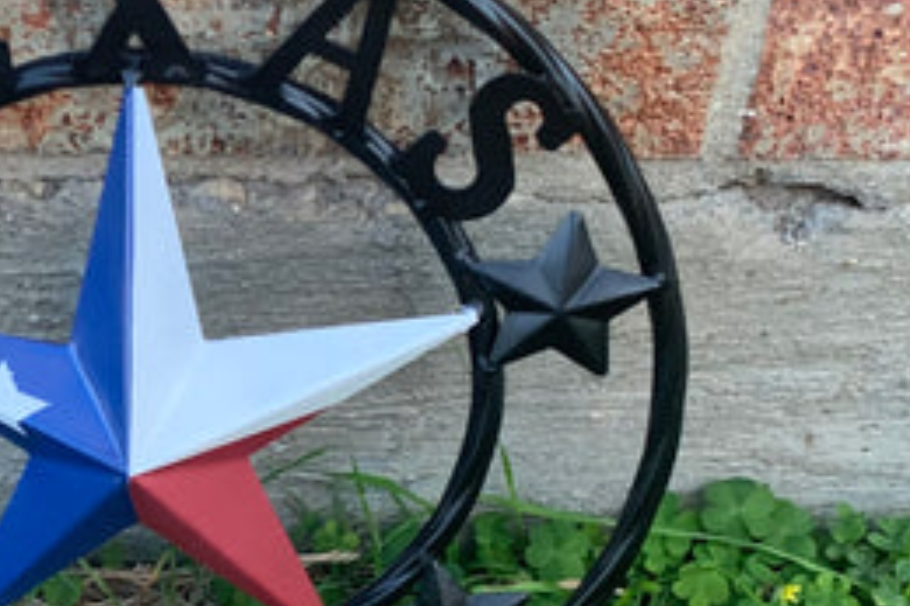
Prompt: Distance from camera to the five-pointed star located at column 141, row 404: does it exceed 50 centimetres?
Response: yes

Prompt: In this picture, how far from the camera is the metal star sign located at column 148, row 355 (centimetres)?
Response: roughly 81.6 centimetres

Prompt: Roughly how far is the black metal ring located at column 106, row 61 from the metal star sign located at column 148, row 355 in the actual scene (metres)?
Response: roughly 0.085 metres

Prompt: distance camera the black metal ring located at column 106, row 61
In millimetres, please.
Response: roughly 830 millimetres

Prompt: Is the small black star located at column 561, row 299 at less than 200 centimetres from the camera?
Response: yes

